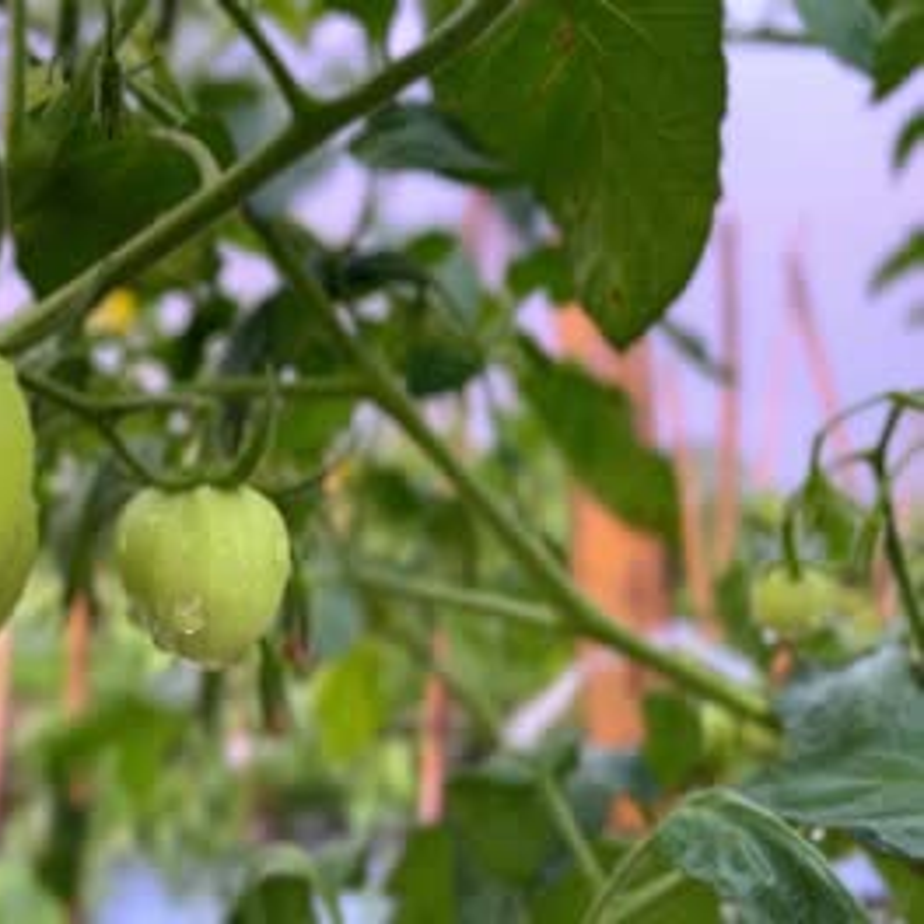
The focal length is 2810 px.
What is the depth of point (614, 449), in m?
0.799
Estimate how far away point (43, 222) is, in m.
0.489
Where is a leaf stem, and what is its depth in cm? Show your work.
Location: (495, 512)
Endpoints: (250, 218), (761, 722)
Size in pixels = sqrt((761 - 250)**2 + (722 - 218)**2) = 718 px
Actual size ~ 16.6 cm
Depth = focal length * actual size / size in pixels = 2810 * 16.6 / 718 = 65.0 cm
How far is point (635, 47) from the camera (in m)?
0.504
